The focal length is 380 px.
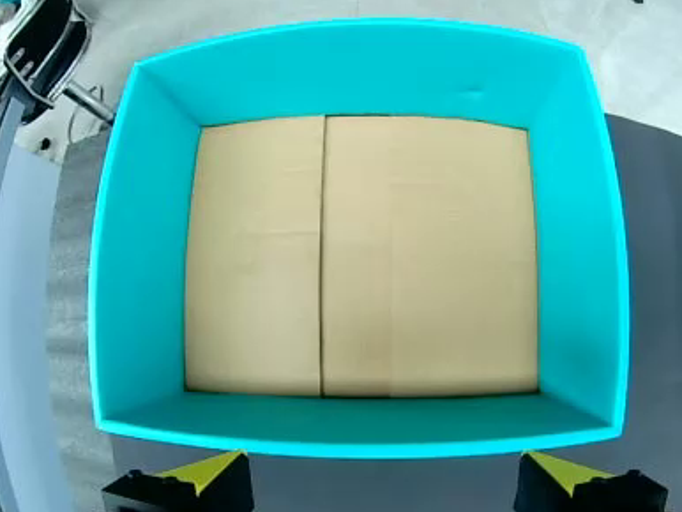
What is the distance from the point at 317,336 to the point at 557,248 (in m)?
0.232

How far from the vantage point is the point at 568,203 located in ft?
0.877

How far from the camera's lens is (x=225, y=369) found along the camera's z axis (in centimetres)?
34.3

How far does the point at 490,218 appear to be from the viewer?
342 millimetres

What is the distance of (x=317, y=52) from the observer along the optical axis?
27.5 cm

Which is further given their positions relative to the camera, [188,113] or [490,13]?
[490,13]

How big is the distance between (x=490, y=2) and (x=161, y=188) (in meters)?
1.540

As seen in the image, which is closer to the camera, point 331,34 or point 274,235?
point 331,34

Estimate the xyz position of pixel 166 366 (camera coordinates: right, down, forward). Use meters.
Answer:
(-0.168, 0.097, 0.317)

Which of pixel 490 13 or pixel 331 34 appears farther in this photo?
pixel 490 13

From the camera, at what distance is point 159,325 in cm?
31.2

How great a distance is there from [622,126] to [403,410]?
16.70 inches

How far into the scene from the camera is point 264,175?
371 mm

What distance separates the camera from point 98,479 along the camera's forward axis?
0.350 metres

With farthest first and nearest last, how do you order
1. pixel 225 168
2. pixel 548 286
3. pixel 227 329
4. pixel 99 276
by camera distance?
pixel 225 168 → pixel 227 329 → pixel 548 286 → pixel 99 276

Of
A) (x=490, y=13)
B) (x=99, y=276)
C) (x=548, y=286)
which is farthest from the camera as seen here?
(x=490, y=13)

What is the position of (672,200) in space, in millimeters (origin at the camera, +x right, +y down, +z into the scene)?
(401, -91, 326)

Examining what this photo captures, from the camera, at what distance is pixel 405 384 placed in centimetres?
32.3

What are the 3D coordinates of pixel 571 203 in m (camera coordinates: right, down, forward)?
(0.184, -0.049, 0.261)

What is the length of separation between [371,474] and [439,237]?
23.8cm

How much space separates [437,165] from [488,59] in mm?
123

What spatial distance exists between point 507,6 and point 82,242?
64.79 inches

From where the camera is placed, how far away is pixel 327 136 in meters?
0.373
